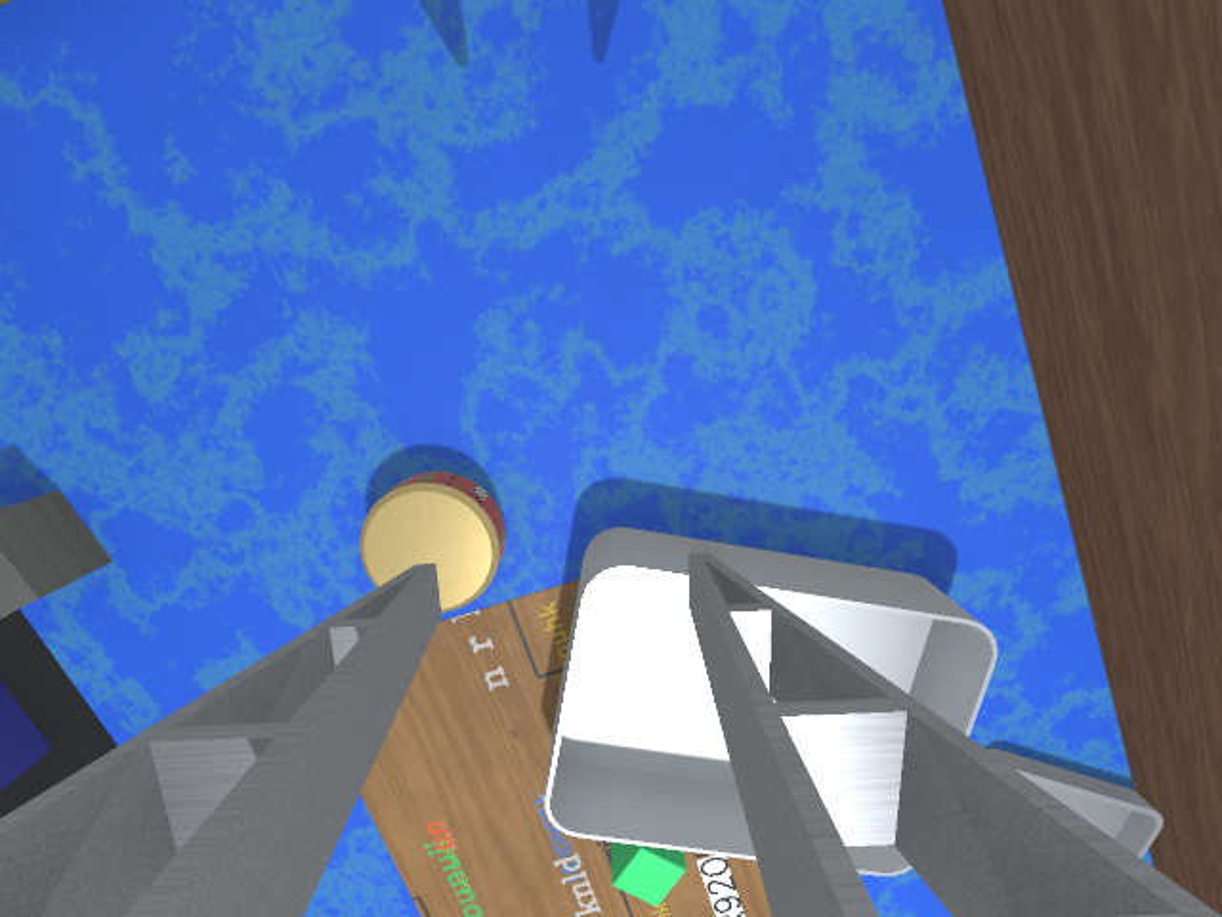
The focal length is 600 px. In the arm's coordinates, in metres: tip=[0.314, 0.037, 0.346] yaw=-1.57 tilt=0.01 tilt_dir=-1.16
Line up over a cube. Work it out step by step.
Cube: pixel (42, 551)
Going straight down, the gripper lands at: (586, 405)
Error right in the picture ≈ -0.328 m
Error up in the picture ≈ -0.071 m
Picture right, in the arm's axes = (cos(yaw), sin(yaw)) = (cos(-1.57), sin(-1.57)) = (0.001, -1.000)
Picture up, in the arm's axes = (-sin(yaw), cos(yaw)) = (1.000, 0.001)
Move = error right * picture right + error up * picture up = -0.328 * (0.001, -1.000) + (-0.071) * (1.000, 0.001) = (-0.071, 0.328) m
Goal = tip + move = (0.314, 0.037) + (-0.071, 0.328) = (0.243, 0.365) m
Length of the move = sqrt((-0.071)^2 + 0.328^2) = 0.336 m
Lined up before moving (within 0.02 m)? 0.336 >= 0.02, so no
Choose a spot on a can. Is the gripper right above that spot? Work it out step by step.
Can: pixel (438, 533)
Going straight down, the gripper lands at: (586, 405)
Error right in the picture ≈ -0.092 m
Error up in the picture ≈ -0.069 m
Picture right, in the arm's axes = (cos(yaw), sin(yaw)) = (cos(-1.57), sin(-1.57)) = (0.001, -1.000)
Picture up, in the arm's axes = (-sin(yaw), cos(yaw)) = (1.000, 0.001)
Move = error right * picture right + error up * picture up = -0.092 * (0.001, -1.000) + (-0.069) * (1.000, 0.001) = (-0.069, 0.092) m
Goal = tip + move = (0.314, 0.037) + (-0.069, 0.092) = (0.245, 0.129) m
Length of the move = sqrt((-0.069)^2 + 0.092^2) = 0.115 m
Lined up (within 0.02 m)? 0.115 >= 0.02, so no
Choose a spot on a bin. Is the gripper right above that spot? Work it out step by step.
Bin: pixel (661, 700)
Going straight down, the gripper lands at: (586, 405)
Error right in the picture ≈ 0.045 m
Error up in the picture ≈ -0.212 m
Picture right, in the arm's axes = (cos(yaw), sin(yaw)) = (cos(-1.57), sin(-1.57)) = (0.001, -1.000)
Picture up, in the arm's axes = (-sin(yaw), cos(yaw)) = (1.000, 0.001)
Move = error right * picture right + error up * picture up = 0.045 * (0.001, -1.000) + (-0.212) * (1.000, 0.001) = (-0.212, -0.045) m
Goal = tip + move = (0.314, 0.037) + (-0.212, -0.045) = (0.102, -0.008) m
Length of the move = sqrt((-0.212)^2 + (-0.045)^2) = 0.217 m
Lined up (within 0.02 m)? 0.217 >= 0.02, so no
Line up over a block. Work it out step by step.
Block: pixel (646, 870)
Going straight down, the gripper lands at: (586, 405)
Error right in the picture ≈ 0.029 m
Error up in the picture ≈ -0.322 m
Picture right, in the arm's axes = (cos(yaw), sin(yaw)) = (cos(-1.57), sin(-1.57)) = (0.001, -1.000)
Picture up, in the arm's axes = (-sin(yaw), cos(yaw)) = (1.000, 0.001)
Move = error right * picture right + error up * picture up = 0.029 * (0.001, -1.000) + (-0.322) * (1.000, 0.001) = (-0.322, -0.029) m
Goal = tip + move = (0.314, 0.037) + (-0.322, -0.029) = (-0.008, 0.008) m
Length of the move = sqrt((-0.322)^2 + (-0.029)^2) = 0.323 m
Lined up before moving (within 0.02 m)? 0.323 >= 0.02, so no
